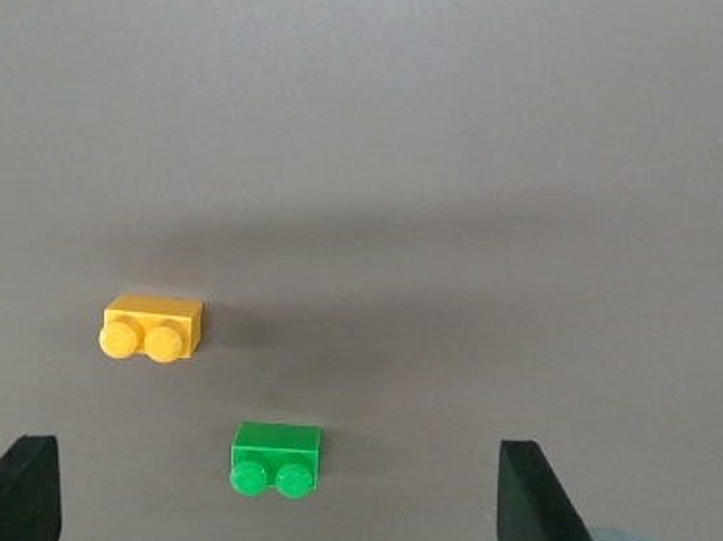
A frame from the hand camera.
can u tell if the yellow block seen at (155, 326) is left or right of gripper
Left!
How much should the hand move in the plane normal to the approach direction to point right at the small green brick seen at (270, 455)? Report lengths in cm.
It's 3.2 cm to the left and 16.9 cm down in the gripper's frame.
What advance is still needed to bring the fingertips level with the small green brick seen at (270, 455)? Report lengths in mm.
355 mm forward.
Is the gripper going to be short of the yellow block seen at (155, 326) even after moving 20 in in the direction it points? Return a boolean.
False
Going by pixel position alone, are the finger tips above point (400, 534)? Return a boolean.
True.
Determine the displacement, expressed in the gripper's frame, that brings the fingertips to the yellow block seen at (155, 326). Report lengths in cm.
Using the gripper's own axes, the move from the fingertips to the yellow block seen at (155, 326) is 11.1 cm to the left, 7.3 cm down and 34.7 cm forward.
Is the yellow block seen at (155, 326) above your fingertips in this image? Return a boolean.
True.
